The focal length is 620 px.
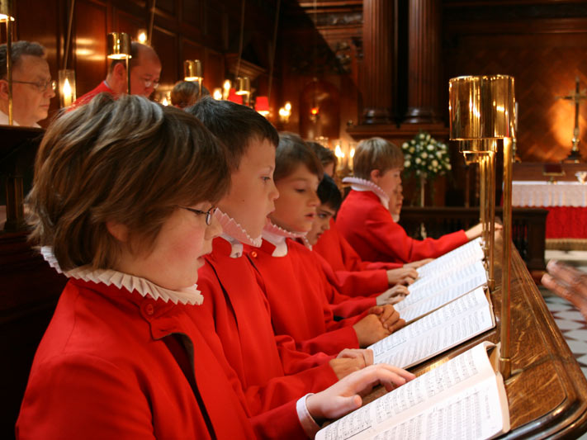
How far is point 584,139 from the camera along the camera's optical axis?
1036 cm

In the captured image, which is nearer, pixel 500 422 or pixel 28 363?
pixel 500 422

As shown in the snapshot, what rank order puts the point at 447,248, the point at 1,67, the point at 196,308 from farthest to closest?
the point at 447,248 → the point at 1,67 → the point at 196,308

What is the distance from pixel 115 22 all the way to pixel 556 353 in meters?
5.88

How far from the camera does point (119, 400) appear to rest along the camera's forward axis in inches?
33.2

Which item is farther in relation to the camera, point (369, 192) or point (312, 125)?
point (312, 125)

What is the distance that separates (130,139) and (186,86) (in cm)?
279

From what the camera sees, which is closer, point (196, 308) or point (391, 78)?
point (196, 308)

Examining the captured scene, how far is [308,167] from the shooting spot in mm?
2029

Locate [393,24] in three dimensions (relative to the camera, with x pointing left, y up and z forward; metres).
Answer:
(-1.42, 2.77, 8.72)

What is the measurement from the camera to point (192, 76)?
452 centimetres

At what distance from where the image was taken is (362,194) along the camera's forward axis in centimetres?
356

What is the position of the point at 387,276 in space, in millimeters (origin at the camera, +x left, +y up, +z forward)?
(-415, -251, 2712)

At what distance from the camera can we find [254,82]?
1007 centimetres

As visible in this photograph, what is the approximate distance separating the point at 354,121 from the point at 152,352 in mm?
10046

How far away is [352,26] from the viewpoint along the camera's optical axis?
34.5 ft

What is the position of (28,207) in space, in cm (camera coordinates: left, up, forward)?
(43, 2, 102)

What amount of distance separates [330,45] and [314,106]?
1.07 meters

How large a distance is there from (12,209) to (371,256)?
2.44m

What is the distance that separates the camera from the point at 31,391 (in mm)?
820

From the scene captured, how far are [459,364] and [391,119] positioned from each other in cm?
781

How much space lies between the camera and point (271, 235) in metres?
1.89

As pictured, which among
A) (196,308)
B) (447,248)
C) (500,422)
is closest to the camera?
(500,422)
